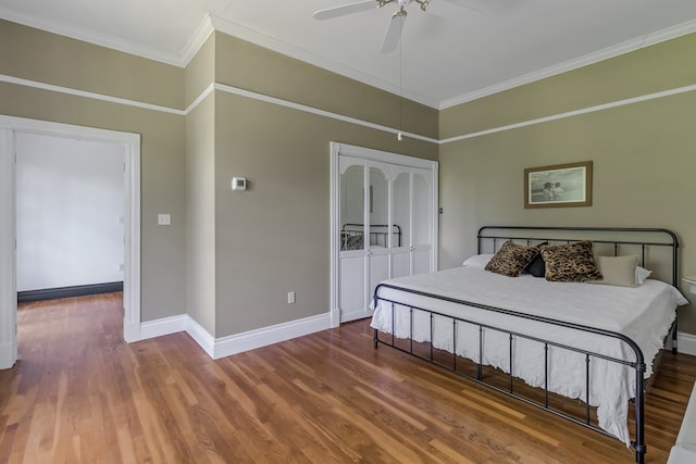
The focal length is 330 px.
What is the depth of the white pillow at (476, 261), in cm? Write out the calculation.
Edge pixels: (462, 265), (493, 254)
Actual size ≈ 41.7 cm
Size in pixels = √((493 − 462)² + (265 − 254)²) = 33 px
Depth = focal length × actual size ÷ size in pixels = 330 × 41.7 ÷ 33 = 417.0 cm
